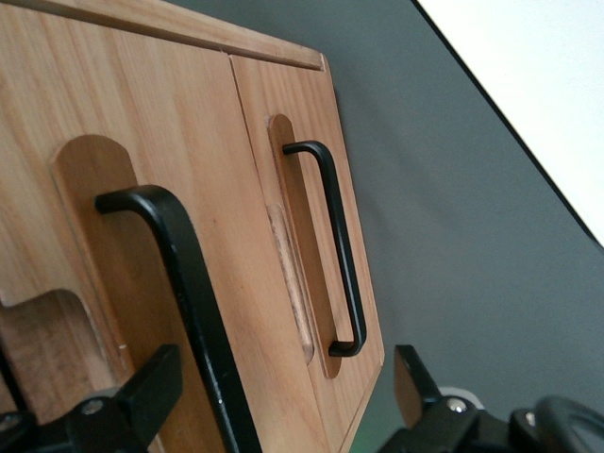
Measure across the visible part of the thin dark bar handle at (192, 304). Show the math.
Physical size ~ 9.7 cm
Edges: (130, 189), (250, 413)
Apparent size = sqrt((250 - 130)**2 + (413 - 189)**2) = 254 px
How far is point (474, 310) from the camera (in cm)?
36.6
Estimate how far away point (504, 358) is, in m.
0.37
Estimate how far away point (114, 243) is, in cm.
13.3
